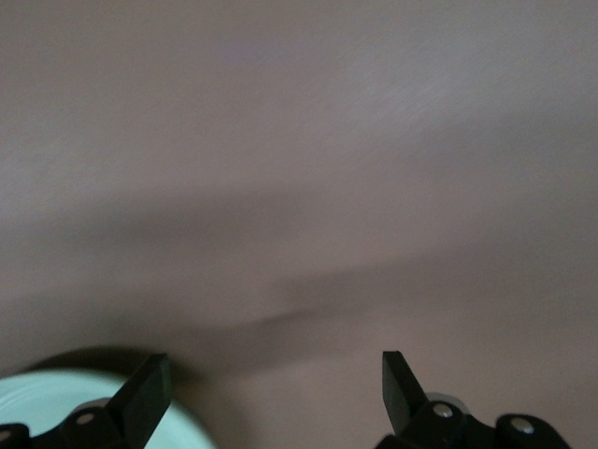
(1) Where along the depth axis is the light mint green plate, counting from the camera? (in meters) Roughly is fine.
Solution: 0.22 m
